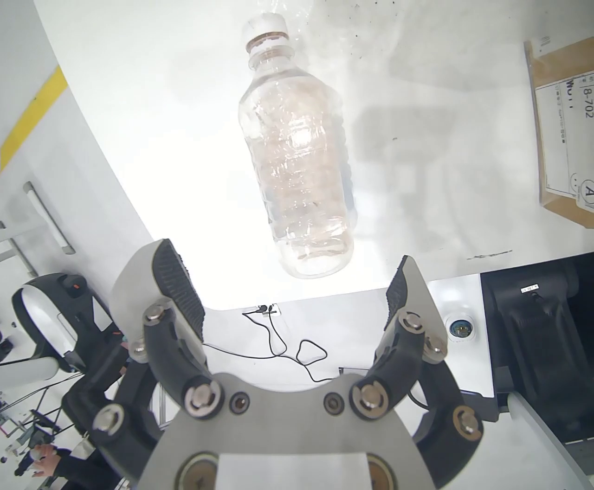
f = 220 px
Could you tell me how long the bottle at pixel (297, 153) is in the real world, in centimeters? ~18.3 cm
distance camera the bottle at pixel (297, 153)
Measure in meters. ~0.151 m
